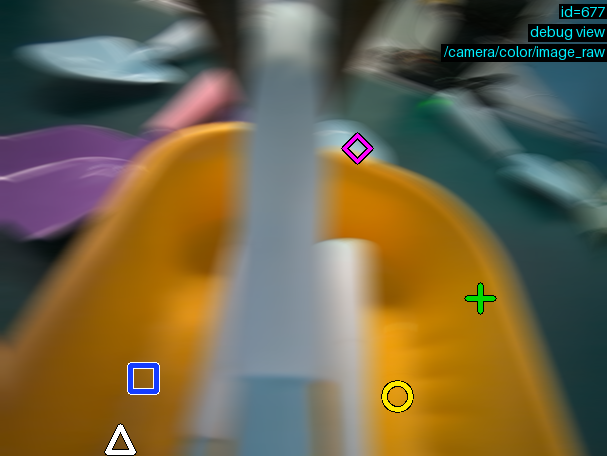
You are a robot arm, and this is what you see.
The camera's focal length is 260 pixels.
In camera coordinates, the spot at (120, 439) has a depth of 96 millimetres.
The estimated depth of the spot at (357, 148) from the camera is 231 millimetres.
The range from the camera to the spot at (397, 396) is 134 millimetres.
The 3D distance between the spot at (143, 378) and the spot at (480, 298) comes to 152 millimetres.
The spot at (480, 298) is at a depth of 114 millimetres.
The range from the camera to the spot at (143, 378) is 108 millimetres.
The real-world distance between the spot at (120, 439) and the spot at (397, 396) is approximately 128 millimetres.
